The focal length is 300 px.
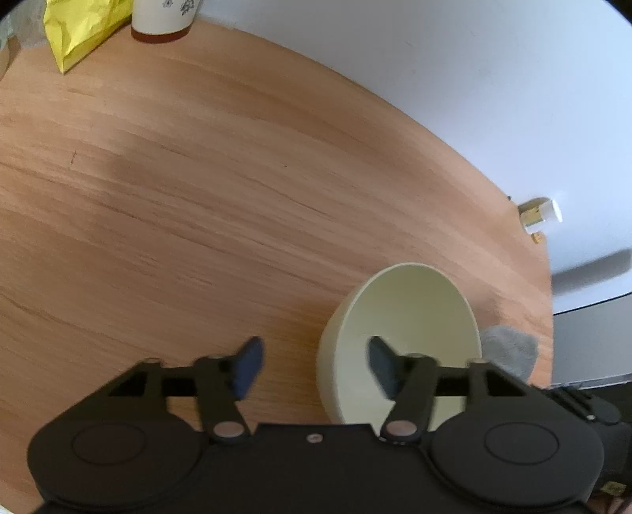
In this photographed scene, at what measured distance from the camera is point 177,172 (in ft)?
0.60

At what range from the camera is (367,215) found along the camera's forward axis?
24.8cm

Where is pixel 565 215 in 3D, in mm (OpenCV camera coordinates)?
(441, -97, 391)

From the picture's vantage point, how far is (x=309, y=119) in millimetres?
248

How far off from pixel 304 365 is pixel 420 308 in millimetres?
84

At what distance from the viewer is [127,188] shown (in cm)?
16.4

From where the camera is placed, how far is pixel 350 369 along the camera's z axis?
0.17m

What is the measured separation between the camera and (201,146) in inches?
7.68

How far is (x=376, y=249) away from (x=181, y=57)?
25.5cm

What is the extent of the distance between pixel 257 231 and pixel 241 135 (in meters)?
0.08

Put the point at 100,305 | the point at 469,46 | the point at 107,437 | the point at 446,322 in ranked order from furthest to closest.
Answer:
the point at 469,46
the point at 446,322
the point at 100,305
the point at 107,437

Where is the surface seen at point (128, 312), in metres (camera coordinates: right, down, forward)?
(-0.112, 0.025, 0.150)

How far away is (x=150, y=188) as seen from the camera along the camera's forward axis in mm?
171

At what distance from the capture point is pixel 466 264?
0.30 m

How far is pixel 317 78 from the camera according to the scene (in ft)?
0.88

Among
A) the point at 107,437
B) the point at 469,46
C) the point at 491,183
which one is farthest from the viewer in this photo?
the point at 491,183

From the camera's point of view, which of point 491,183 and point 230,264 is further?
point 491,183

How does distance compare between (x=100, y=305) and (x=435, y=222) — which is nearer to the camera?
(x=100, y=305)

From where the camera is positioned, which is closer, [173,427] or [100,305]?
[173,427]

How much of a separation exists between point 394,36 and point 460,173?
19.2cm

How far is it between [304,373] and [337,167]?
16.8 cm

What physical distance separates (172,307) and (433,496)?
165 mm

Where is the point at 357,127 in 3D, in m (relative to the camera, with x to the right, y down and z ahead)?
(0.039, -0.142, 0.273)
